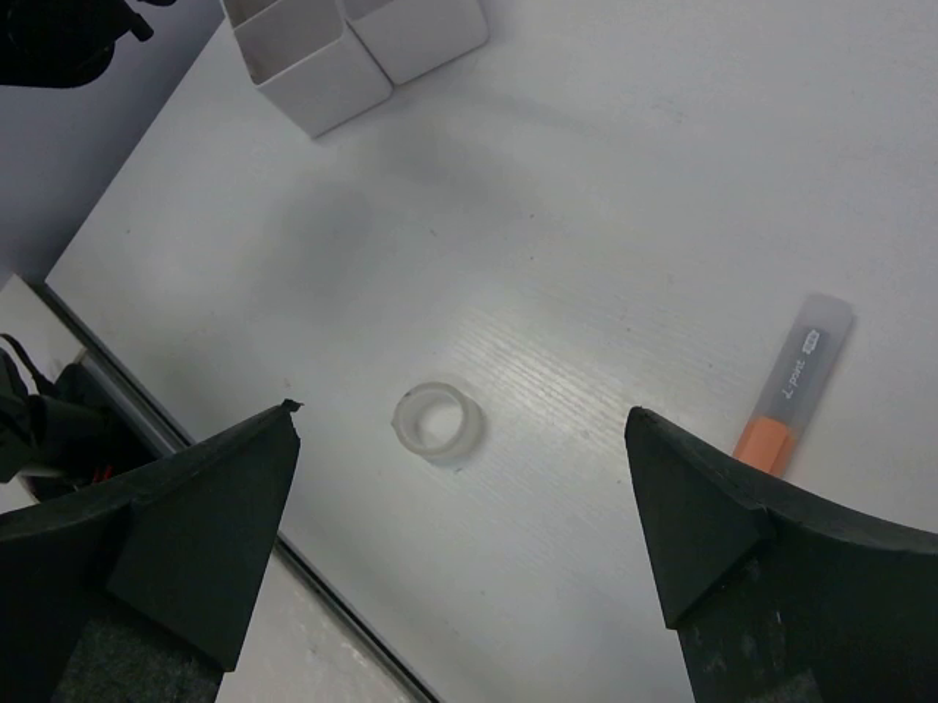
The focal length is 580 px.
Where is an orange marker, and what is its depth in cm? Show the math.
Pixel: (799, 374)
Opposite edges: (772, 372), (821, 395)
Size in pixels = √((821 - 772)² + (395 - 372)²) = 54 px
Actual size ≈ 2.6 cm
Distance = focal length × actual size / size in pixels = 580 × 2.6 / 54 = 27.9 cm
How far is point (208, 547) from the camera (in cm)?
10.3
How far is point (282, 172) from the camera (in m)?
0.52
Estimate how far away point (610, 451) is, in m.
0.33
